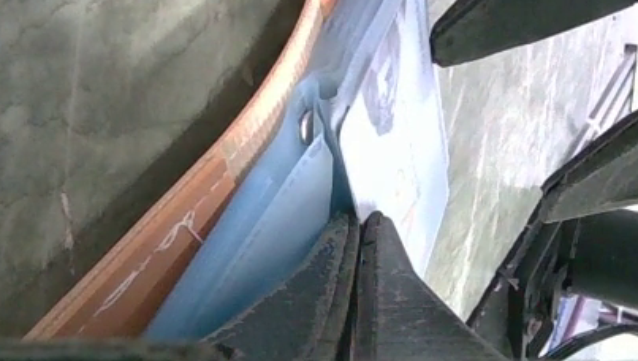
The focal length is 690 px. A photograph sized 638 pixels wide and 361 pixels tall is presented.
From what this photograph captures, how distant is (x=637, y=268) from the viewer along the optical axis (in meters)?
0.40

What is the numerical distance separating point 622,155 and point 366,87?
5.5 centimetres

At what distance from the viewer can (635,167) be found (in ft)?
0.46

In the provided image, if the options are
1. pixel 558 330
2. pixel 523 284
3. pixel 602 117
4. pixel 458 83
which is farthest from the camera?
pixel 602 117

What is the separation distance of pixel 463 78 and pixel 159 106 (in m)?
0.15

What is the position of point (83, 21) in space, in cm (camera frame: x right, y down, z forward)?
(-3.6, -2.4, 10.7)

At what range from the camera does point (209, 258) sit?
11.1 cm

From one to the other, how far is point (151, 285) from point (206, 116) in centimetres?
4.0

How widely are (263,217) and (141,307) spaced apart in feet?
0.08

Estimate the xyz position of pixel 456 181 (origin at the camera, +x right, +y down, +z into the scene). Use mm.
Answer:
(54, 0, 264)

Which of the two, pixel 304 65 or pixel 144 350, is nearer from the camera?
pixel 144 350

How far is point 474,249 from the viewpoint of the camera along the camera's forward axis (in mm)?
300

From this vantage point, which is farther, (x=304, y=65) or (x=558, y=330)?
(x=558, y=330)

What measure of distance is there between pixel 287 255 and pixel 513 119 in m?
0.22

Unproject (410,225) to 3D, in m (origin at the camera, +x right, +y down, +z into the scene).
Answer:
(0.024, 0.012, 0.178)

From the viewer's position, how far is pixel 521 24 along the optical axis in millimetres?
178

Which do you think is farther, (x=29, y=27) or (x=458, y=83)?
(x=458, y=83)

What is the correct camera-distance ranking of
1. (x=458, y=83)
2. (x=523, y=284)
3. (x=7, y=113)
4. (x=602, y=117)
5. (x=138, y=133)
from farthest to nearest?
(x=602, y=117)
(x=523, y=284)
(x=458, y=83)
(x=138, y=133)
(x=7, y=113)

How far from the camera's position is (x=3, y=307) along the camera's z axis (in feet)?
0.35

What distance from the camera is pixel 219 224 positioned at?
4.47 inches

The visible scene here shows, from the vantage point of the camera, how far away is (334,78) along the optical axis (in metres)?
0.13

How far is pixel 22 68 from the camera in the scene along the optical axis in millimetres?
101

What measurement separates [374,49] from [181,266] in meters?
0.06
